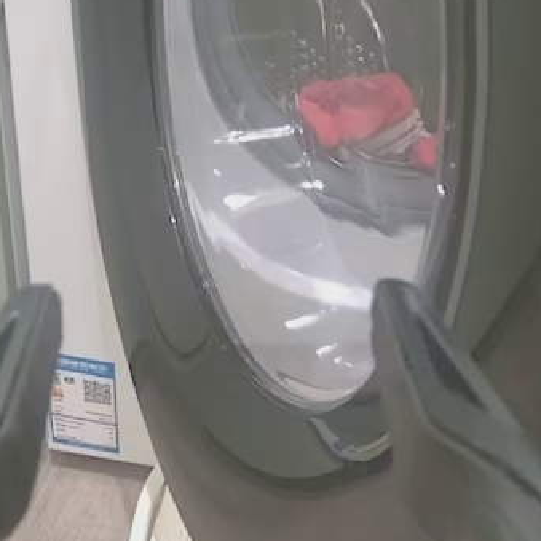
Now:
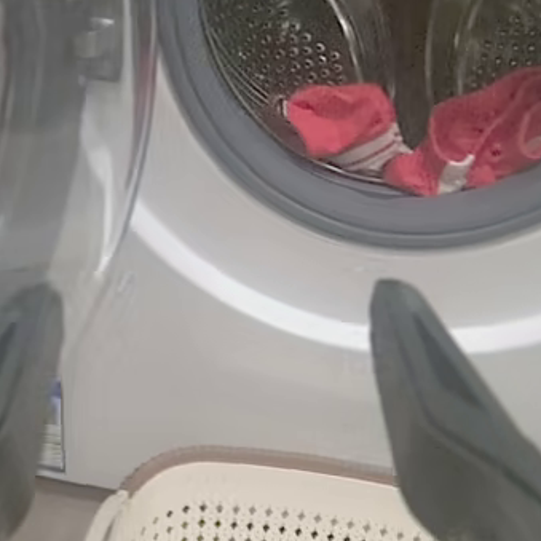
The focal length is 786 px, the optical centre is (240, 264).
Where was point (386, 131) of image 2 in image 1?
[408, 116]
